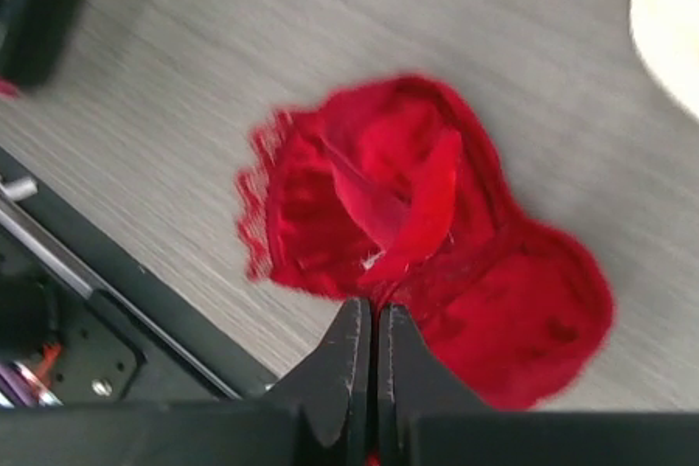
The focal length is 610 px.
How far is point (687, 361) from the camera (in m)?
0.319
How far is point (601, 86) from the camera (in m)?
0.337
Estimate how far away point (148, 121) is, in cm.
43.4
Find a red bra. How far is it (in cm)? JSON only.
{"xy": [485, 283], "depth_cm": 33.5}
